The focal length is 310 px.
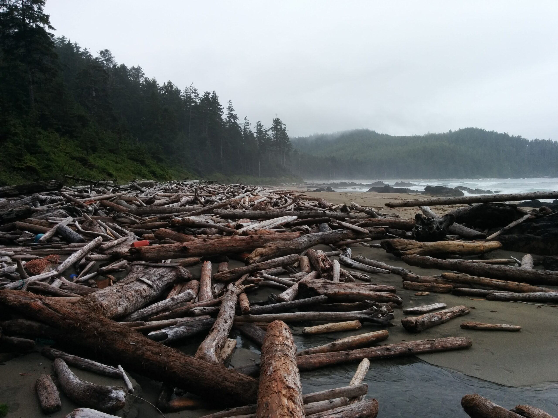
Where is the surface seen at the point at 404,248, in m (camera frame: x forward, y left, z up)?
(7.50, -3.07, -0.97)

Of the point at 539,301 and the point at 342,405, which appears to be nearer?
the point at 342,405

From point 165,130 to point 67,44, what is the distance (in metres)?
36.3

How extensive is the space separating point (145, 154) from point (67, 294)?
38.9 metres

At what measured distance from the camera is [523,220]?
8242mm

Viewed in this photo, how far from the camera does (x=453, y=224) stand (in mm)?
8789

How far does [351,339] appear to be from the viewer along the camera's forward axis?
142 inches

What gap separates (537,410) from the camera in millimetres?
2266

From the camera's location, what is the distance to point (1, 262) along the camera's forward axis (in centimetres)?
479

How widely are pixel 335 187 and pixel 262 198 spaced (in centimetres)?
4753

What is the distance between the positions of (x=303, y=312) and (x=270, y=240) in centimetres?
265

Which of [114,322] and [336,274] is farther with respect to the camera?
[336,274]

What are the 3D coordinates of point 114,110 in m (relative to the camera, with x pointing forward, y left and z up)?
(54.41, 29.28, 17.62)

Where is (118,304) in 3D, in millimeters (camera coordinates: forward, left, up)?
(3639, 1919, -1137)

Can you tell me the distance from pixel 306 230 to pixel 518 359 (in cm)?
587

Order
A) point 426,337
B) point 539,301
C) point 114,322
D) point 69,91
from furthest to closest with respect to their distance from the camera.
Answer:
point 69,91
point 539,301
point 426,337
point 114,322

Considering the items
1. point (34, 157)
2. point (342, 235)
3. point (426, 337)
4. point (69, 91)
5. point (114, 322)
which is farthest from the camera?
point (69, 91)

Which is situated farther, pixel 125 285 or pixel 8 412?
pixel 125 285

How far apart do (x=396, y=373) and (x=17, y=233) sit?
802 cm

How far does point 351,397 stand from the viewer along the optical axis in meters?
2.52

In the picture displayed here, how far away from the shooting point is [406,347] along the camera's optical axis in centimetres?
355

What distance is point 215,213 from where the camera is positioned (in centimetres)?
1005

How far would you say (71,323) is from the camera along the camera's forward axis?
9.50 feet
